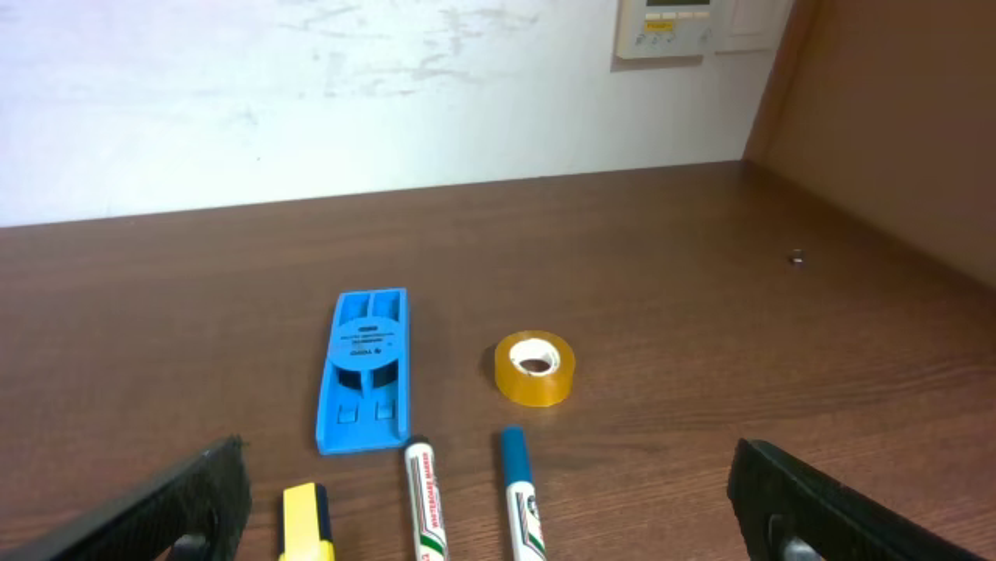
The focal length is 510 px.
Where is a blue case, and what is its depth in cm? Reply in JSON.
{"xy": [361, 426], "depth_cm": 30.5}
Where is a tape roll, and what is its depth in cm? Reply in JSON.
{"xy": [534, 356], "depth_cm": 35.7}
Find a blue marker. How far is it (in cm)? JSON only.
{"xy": [520, 491], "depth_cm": 26.1}
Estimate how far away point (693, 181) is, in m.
0.654
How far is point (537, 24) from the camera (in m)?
0.557
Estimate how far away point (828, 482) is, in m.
0.074
